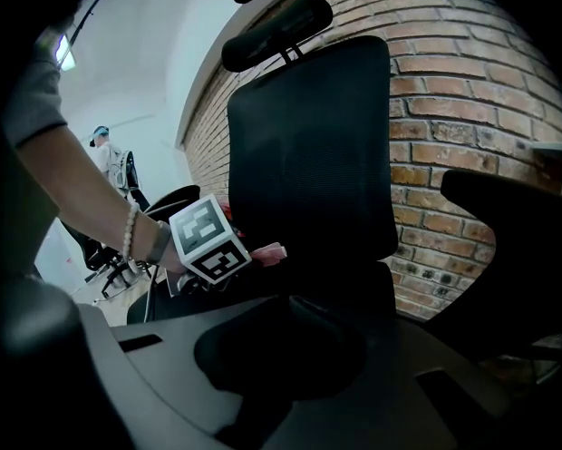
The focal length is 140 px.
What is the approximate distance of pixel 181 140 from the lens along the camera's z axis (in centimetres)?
162.3

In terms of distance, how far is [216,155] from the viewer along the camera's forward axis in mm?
1047

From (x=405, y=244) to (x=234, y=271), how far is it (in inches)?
19.19

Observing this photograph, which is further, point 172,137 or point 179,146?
point 179,146

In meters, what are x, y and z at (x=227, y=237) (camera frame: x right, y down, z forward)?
(-0.056, 0.013, 0.139)

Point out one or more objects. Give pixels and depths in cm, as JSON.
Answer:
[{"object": "cloth", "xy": [269, 253], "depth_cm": 29.0}, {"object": "backrest", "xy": [309, 147], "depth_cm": 28.2}]

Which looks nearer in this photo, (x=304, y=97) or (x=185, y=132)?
(x=304, y=97)

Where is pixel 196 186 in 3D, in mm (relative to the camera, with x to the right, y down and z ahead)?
(-507, -229, 729)

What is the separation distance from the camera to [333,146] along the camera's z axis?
0.25 metres

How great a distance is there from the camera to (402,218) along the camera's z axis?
1.070ft

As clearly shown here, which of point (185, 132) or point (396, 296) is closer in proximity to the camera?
point (396, 296)

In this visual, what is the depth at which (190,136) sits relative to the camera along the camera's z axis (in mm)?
1386

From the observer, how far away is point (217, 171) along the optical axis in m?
1.14

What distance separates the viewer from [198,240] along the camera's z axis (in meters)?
0.13

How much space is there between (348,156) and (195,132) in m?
1.75

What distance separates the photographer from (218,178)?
119.1 centimetres

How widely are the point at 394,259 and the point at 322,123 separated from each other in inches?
18.61

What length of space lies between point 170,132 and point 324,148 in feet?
8.42
